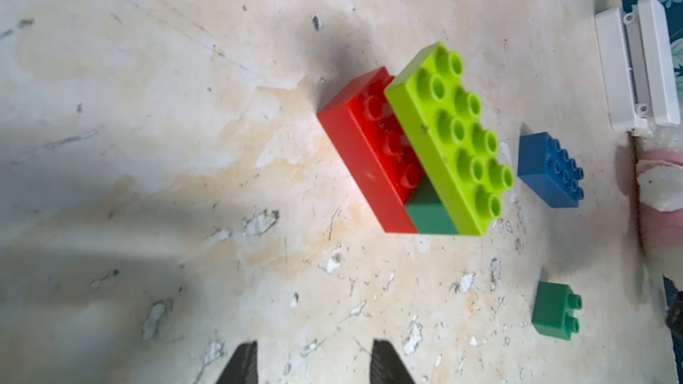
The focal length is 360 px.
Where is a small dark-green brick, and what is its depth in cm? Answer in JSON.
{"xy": [555, 317], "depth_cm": 24.5}
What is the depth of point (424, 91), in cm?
11.8
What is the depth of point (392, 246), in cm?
17.4
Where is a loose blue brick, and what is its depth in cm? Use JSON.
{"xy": [550, 170], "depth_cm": 25.5}
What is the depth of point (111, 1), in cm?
11.0
